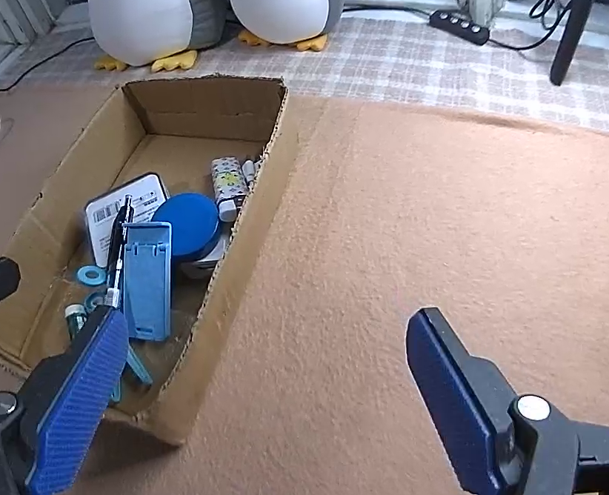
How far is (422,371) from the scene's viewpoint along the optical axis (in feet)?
0.360

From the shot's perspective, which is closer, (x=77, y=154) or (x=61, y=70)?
(x=77, y=154)

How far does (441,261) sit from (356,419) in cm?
11.8

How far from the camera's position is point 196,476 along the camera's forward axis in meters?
0.238

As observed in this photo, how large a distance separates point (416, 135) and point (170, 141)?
0.676 feet

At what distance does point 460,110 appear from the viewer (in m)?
0.358

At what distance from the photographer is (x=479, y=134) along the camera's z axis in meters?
0.345

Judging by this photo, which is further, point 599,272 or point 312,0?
point 312,0

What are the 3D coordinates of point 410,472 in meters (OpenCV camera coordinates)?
(0.061, 0.130, 0.233)

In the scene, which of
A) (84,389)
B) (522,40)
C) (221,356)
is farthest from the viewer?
(522,40)

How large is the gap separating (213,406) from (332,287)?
0.107m

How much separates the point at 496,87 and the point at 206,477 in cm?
38.3

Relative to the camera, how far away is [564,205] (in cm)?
30.7

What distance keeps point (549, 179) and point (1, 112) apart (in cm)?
58.6

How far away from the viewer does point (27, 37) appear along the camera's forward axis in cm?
56.5

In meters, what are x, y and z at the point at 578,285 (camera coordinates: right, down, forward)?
(0.191, 0.033, 0.277)

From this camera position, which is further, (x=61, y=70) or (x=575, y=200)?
(x=61, y=70)

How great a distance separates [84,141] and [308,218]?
19.0cm

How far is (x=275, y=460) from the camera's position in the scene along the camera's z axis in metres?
0.242

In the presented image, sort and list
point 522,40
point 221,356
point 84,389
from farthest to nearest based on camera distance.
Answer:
point 522,40, point 221,356, point 84,389

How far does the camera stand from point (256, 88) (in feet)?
1.076

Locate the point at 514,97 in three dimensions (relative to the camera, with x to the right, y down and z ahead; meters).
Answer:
(0.191, -0.127, 0.362)

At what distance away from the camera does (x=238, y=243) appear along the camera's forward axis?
0.891ft
